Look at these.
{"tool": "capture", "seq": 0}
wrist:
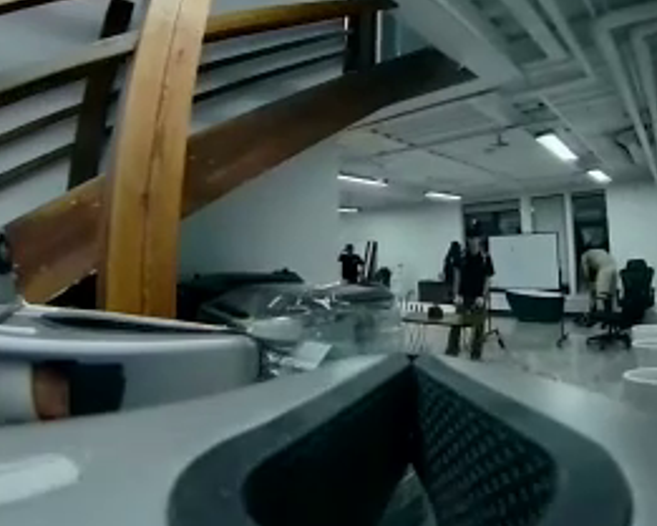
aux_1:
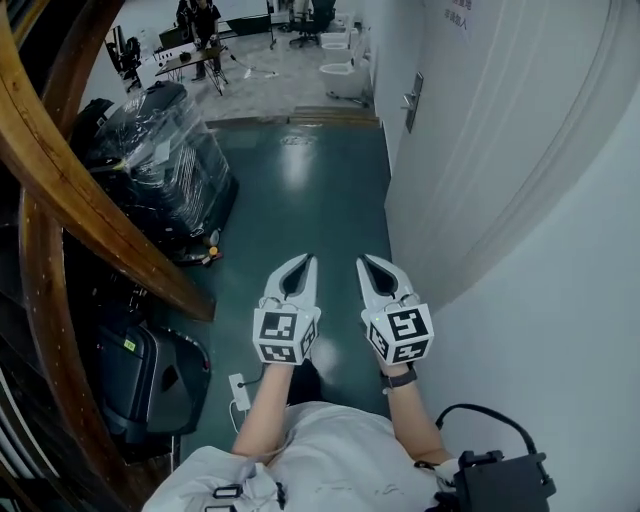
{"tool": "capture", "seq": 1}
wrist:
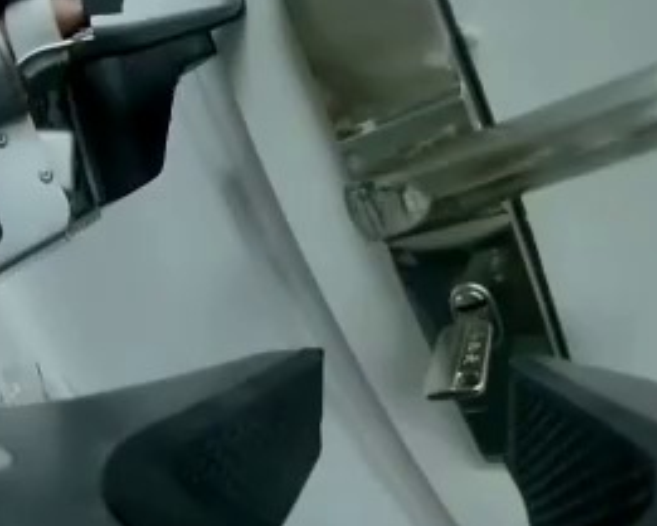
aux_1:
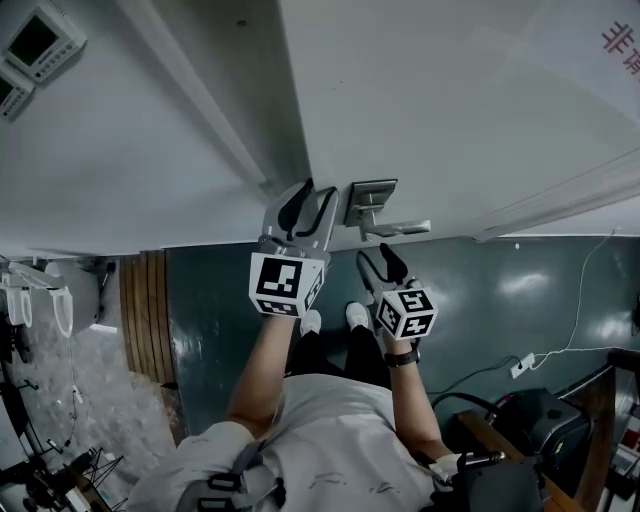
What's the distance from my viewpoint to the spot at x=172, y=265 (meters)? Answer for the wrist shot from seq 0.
0.8 metres
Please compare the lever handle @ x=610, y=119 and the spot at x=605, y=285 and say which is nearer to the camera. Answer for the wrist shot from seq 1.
the lever handle @ x=610, y=119
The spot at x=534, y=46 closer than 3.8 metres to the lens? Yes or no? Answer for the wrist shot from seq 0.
yes
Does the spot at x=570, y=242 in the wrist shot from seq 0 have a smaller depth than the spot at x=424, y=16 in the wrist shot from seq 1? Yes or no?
no
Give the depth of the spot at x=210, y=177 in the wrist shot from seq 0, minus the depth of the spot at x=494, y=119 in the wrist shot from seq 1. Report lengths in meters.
0.9 metres
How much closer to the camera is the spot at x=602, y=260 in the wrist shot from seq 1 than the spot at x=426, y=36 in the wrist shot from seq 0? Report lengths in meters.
1.5 metres
